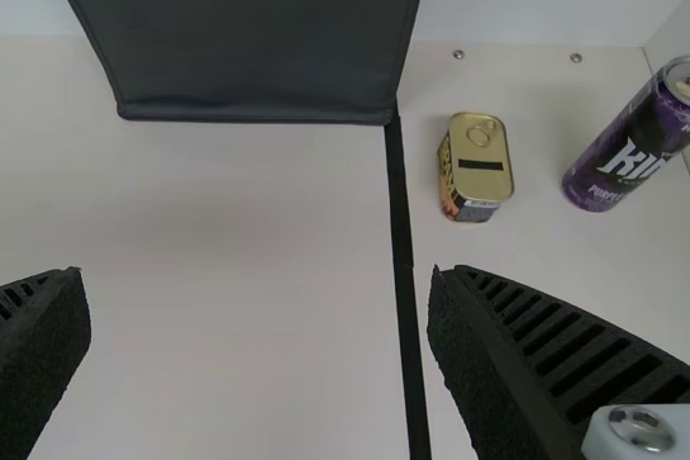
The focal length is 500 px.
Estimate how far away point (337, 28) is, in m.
0.44
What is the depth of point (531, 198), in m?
0.51
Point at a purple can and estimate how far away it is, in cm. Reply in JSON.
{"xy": [631, 148], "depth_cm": 41.7}
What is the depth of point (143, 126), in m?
0.54
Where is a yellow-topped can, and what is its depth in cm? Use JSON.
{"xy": [476, 161], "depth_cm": 47.1}
